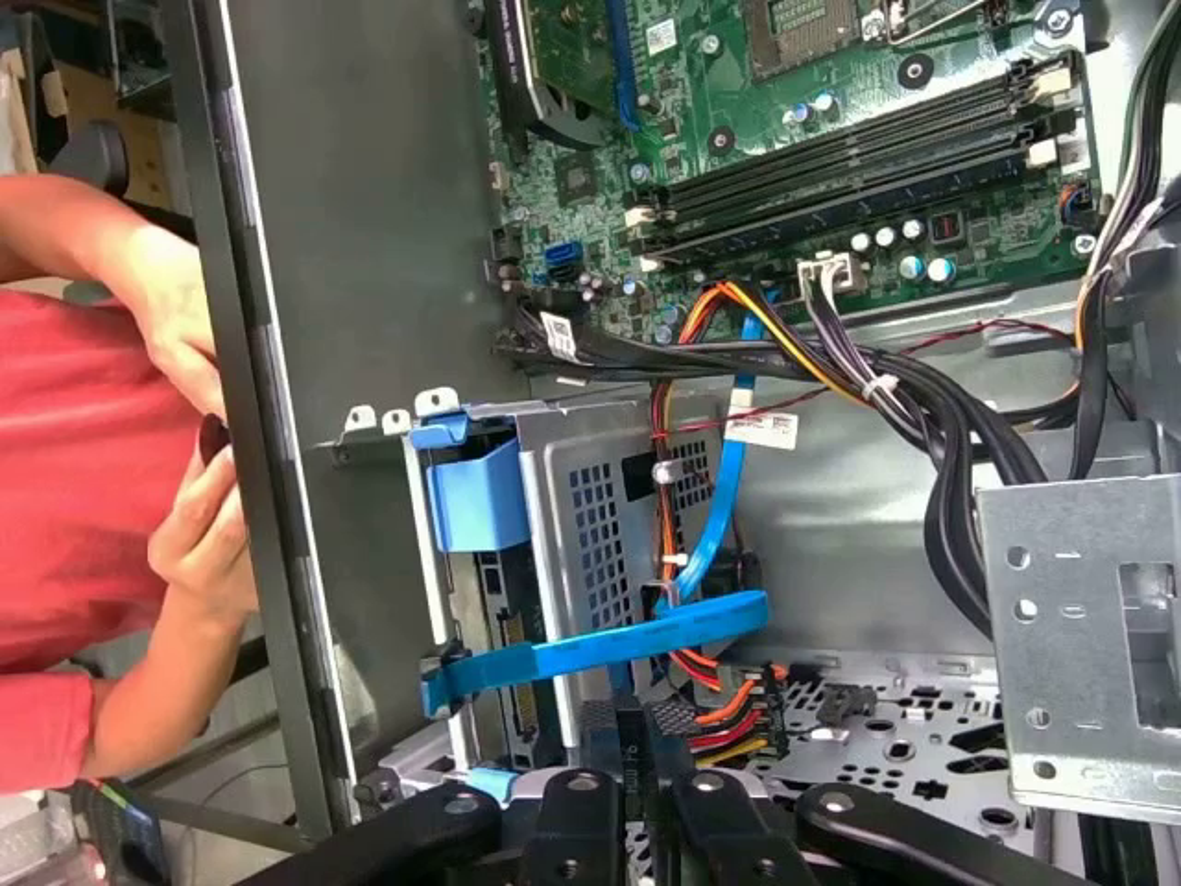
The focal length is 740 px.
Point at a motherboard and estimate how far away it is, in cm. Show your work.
Location: (683, 143)
Endpoints: (491, 171), (1097, 171)
Size in the image = 1097 - 491 = 606 px
True size ≈ 25.2 cm
Distance = focal length * true size / size in the image = 740 * 25.2 / 606 = 30.8 cm
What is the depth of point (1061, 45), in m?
0.238
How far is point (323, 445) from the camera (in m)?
0.247
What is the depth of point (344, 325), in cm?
26.9
